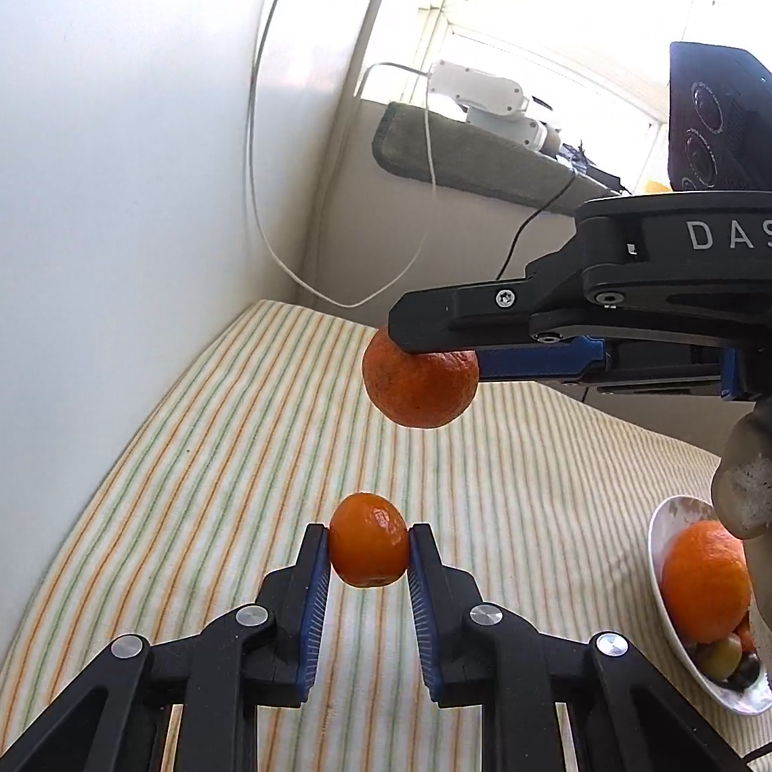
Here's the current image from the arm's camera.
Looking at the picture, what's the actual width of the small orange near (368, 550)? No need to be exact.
23 millimetres
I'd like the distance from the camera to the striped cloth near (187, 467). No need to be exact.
204 millimetres
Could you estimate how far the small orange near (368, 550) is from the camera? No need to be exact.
112 millimetres
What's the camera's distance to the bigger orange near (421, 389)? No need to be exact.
141 millimetres
